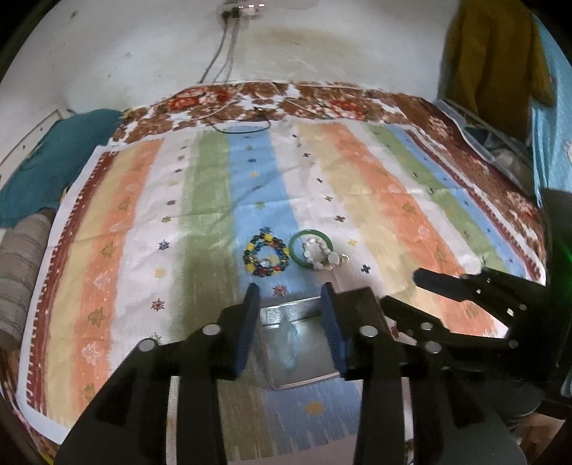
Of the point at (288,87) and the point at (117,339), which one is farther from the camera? The point at (288,87).
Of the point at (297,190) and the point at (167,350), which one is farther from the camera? The point at (297,190).
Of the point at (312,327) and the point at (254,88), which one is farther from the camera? The point at (254,88).
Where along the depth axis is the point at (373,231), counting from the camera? 40.0 cm.
